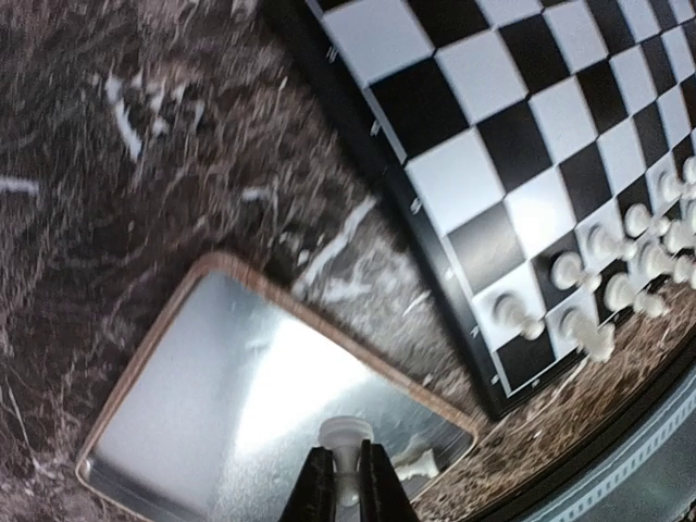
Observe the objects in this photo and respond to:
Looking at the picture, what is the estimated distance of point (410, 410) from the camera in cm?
18.0

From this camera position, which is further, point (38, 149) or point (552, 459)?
point (552, 459)

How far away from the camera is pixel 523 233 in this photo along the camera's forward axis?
0.148 meters

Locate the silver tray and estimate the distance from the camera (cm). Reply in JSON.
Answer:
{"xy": [208, 404], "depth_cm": 16.4}

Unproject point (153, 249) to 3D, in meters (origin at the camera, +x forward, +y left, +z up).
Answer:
(0.145, 0.078, 0.005)

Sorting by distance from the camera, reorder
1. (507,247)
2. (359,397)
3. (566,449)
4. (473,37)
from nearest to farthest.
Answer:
(473,37)
(507,247)
(359,397)
(566,449)

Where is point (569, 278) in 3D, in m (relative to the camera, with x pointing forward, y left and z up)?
(0.148, -0.105, -0.008)

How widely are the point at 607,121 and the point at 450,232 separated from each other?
103mm

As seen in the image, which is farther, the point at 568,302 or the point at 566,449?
the point at 566,449

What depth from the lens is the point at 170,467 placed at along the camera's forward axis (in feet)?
0.563

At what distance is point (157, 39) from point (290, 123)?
70mm

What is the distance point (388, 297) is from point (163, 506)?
0.618 ft

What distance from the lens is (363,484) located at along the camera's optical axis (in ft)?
0.245

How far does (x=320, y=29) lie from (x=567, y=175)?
122 millimetres

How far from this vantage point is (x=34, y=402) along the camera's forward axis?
15.4cm

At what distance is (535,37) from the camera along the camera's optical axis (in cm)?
12.6

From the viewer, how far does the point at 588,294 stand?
0.162 meters

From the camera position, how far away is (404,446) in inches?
7.35
